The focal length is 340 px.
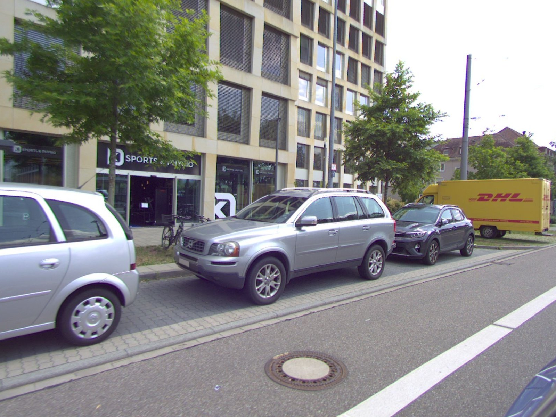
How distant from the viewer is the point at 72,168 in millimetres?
13328

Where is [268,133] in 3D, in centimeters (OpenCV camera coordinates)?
(-56, -414, 1973)

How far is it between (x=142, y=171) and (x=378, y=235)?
38.1 ft

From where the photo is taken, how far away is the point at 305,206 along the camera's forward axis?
19.2 ft

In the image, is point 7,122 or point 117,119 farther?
point 7,122

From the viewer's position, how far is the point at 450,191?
1811 centimetres

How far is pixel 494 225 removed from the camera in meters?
16.8

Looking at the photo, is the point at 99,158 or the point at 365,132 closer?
the point at 99,158

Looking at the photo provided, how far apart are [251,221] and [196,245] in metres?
0.95

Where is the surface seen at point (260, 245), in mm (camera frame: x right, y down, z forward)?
(-255, 515, 5026)

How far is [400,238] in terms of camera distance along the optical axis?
347 inches

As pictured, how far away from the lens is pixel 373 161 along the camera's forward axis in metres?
15.6

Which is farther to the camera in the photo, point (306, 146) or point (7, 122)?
point (306, 146)

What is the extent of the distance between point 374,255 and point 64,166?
1208 cm

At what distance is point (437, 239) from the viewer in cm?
908

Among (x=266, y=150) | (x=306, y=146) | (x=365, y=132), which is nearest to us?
(x=365, y=132)

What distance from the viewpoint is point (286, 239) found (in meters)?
5.33

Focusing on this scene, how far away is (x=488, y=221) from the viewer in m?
16.9

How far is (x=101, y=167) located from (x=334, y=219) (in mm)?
11536

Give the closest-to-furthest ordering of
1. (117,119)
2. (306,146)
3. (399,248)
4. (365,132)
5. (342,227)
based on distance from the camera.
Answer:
1. (342,227)
2. (117,119)
3. (399,248)
4. (365,132)
5. (306,146)

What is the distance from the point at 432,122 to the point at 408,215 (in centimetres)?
634

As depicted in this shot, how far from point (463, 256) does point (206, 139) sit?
1200 cm

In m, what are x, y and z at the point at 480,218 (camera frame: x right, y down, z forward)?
(9.88, 0.48, 17.13)
